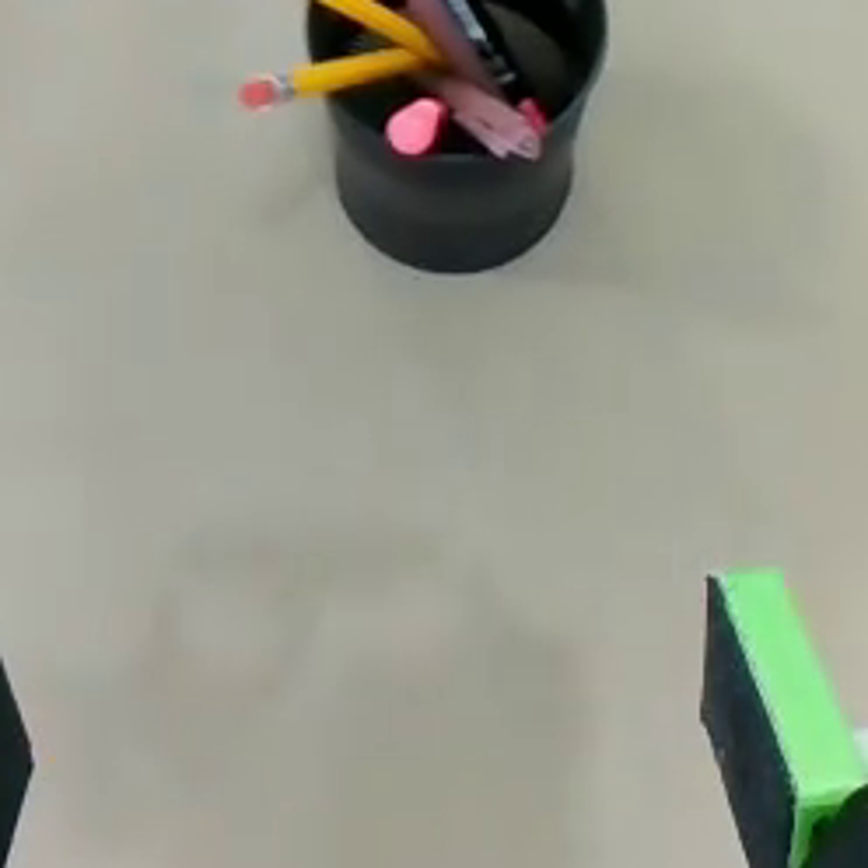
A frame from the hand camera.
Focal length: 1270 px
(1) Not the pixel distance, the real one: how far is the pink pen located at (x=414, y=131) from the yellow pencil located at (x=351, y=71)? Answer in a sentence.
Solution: The pink pen located at (x=414, y=131) and the yellow pencil located at (x=351, y=71) are 34 millimeters apart.
